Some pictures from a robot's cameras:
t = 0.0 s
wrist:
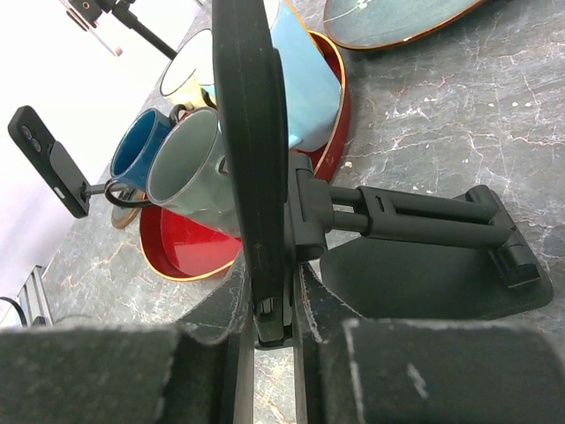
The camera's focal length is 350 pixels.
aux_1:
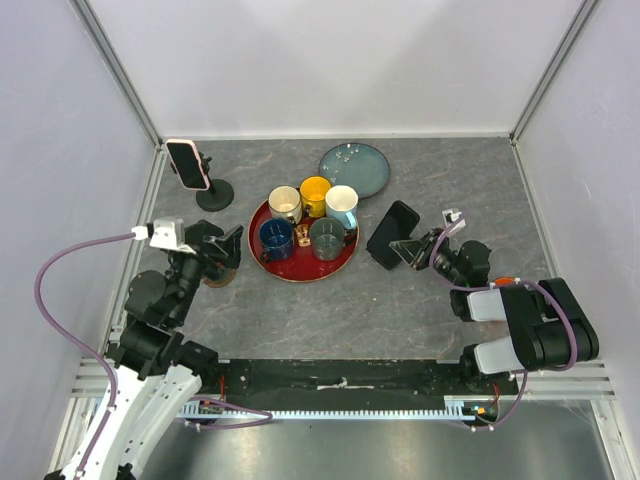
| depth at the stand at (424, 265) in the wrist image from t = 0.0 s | 7.8 inches. |
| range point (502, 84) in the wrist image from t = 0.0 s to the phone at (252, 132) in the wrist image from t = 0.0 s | 8.9 inches. |
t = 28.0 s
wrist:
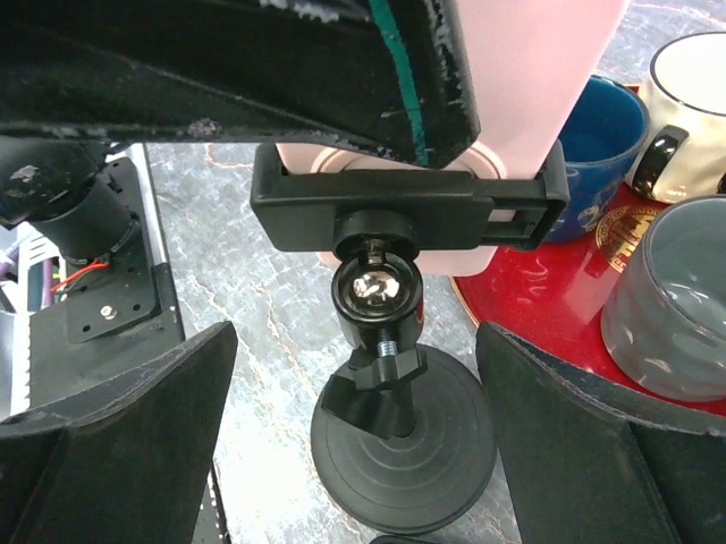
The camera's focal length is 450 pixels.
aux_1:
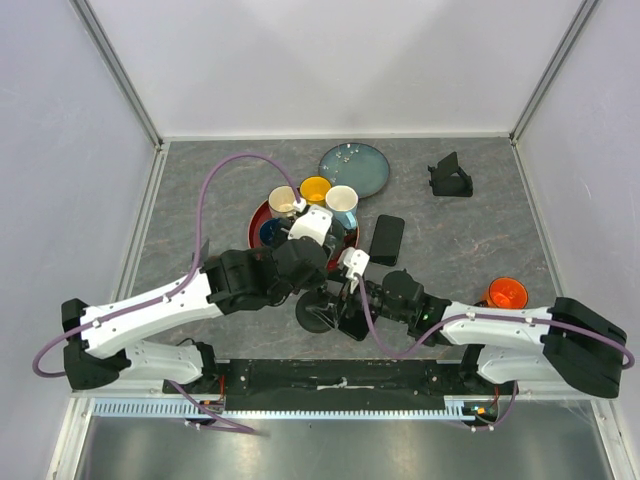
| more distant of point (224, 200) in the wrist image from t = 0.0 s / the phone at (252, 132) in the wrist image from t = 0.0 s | Point (224, 200) in the wrist image from t = 0.0 s. |
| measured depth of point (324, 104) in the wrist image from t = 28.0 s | 2.6 inches. |
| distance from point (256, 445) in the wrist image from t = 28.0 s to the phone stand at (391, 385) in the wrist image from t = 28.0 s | 7.5 inches. |
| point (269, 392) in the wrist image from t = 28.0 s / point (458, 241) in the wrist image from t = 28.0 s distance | 8.0 inches. |
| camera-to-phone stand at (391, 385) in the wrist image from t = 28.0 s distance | 5.0 inches. |
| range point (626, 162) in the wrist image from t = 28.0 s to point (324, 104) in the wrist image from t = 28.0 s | 10.0 inches. |
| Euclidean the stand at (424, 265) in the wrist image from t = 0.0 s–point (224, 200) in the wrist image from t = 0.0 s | 5.9 inches. |
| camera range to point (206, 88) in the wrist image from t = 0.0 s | 9.8 inches. |
